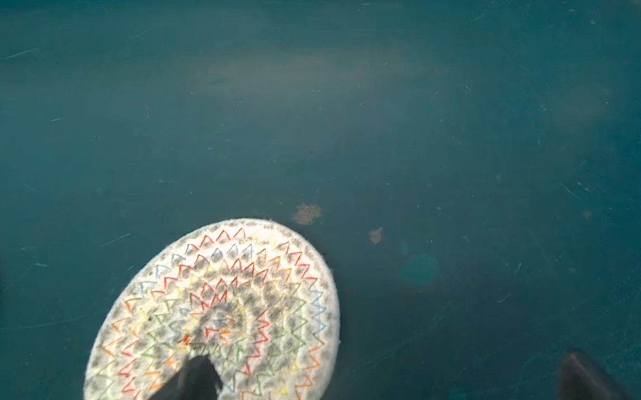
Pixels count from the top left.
[INFO] proximity winner the spot at pixel (x=112, y=99) vs the spot at pixel (x=327, y=227): The spot at pixel (x=327, y=227).
[INFO] deeper object, the spot at pixel (x=49, y=227) vs the spot at pixel (x=521, y=393): The spot at pixel (x=49, y=227).
[INFO] distance camera to the spot at pixel (x=620, y=290): 16.6 centimeters.
[INFO] the spot at pixel (x=618, y=361) → the spot at pixel (x=521, y=393) length: 4.6 centimeters.
[INFO] spatial distance the spot at pixel (x=112, y=99) to the spot at pixel (x=620, y=290): 33.9 centimeters.
[INFO] measured distance the spot at pixel (x=535, y=389) to the spot at pixel (x=327, y=227): 11.9 centimeters.
[INFO] the spot at pixel (x=618, y=361) observed depth: 15.2 centimeters.
[INFO] lens-to-spot at pixel (x=535, y=389) distance: 15.3 centimeters.
